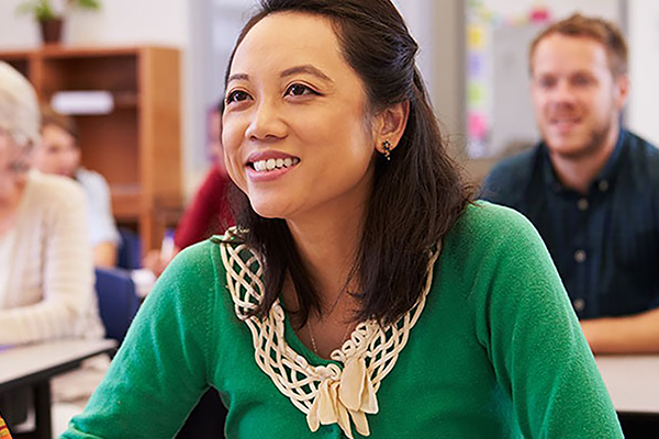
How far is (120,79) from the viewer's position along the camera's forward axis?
6.70 meters

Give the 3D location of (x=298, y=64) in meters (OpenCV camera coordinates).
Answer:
(-0.04, -0.20, 1.22)

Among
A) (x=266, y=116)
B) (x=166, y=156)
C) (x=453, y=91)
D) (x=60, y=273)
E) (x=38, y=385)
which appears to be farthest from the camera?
(x=166, y=156)

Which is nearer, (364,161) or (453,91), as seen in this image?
(364,161)

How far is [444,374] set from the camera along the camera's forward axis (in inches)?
50.8

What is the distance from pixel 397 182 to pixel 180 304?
1.23ft

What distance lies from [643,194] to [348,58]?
1.41 m

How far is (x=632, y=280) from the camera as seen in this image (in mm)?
2447

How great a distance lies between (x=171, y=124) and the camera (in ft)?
21.3

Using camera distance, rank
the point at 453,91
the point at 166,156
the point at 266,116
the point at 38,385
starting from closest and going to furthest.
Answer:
the point at 266,116 < the point at 38,385 < the point at 453,91 < the point at 166,156

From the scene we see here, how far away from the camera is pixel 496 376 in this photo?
50.8 inches

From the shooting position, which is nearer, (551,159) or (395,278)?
(395,278)

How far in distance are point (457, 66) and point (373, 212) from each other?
12.9ft

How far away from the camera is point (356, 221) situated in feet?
4.45

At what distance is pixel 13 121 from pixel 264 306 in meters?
1.43

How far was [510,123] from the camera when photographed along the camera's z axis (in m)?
5.24

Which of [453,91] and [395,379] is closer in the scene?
[395,379]

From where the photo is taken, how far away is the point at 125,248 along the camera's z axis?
5.20m

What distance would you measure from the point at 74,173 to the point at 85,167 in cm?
202

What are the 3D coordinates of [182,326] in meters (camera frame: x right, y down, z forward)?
(-0.22, 0.16, 1.42)

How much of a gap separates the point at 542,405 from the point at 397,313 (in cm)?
23

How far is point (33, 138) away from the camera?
263 cm

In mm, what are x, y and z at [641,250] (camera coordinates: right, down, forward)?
(795, 80, 2430)
